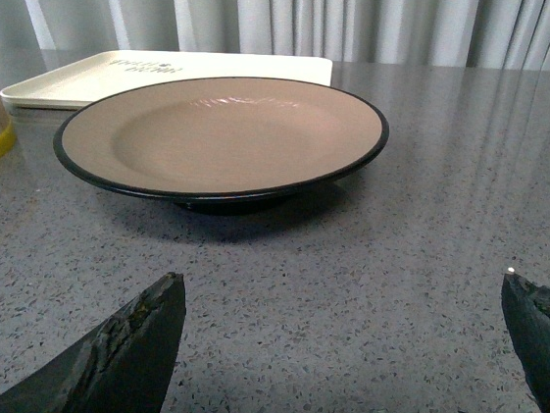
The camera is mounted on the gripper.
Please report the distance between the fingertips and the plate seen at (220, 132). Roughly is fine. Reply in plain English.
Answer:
The gap is 10 inches.
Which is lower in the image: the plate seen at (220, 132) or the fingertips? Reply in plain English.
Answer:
The fingertips are lower in the image.
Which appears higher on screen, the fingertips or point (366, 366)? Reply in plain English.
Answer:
In the camera image, the fingertips appear higher than point (366, 366).
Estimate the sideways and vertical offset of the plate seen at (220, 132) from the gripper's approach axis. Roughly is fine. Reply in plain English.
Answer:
The gripper should go 3 inches left and 2 inches down.
